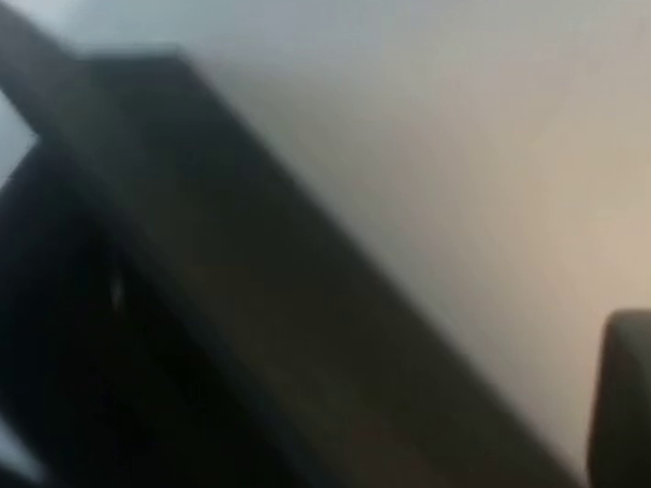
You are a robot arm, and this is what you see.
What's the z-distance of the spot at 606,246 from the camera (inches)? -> 8.3in
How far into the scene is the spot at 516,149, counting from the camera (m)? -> 0.216m
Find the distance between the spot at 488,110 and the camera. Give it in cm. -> 21.7cm
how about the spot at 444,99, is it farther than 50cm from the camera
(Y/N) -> N
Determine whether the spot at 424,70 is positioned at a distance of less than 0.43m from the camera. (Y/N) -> Y
